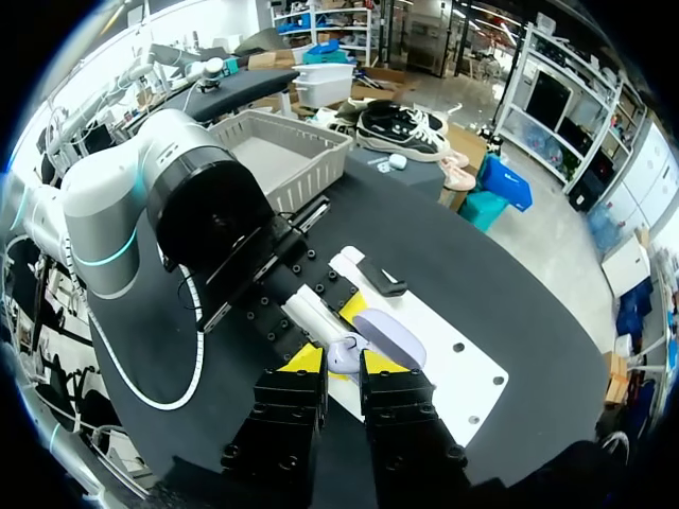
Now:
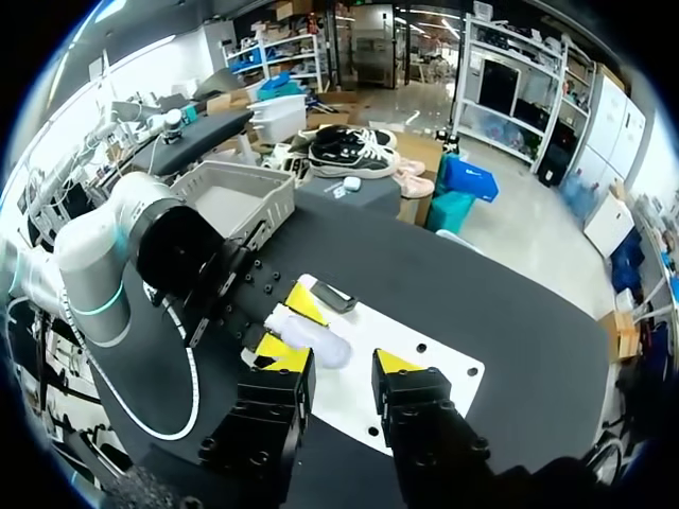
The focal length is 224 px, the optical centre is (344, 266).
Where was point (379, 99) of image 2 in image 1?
[425, 84]
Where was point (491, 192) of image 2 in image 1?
[525, 202]
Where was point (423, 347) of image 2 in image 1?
[461, 346]
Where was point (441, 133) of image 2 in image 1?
[486, 131]
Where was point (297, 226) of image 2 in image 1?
[344, 193]
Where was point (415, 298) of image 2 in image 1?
[458, 294]
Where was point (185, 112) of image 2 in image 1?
[225, 64]
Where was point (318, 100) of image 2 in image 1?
[364, 73]
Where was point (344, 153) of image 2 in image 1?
[395, 129]
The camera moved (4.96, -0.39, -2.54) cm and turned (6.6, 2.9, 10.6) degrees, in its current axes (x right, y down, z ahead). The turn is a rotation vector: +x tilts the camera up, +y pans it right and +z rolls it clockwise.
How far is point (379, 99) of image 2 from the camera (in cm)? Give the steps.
In image 1: (425, 84)
Lens distortion: too large to triangulate
Depth by eye ≈ 316.2 cm
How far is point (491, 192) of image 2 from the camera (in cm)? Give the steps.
In image 1: (525, 202)
Lens distortion: too large to triangulate
Depth by eye ≈ 104.4 cm
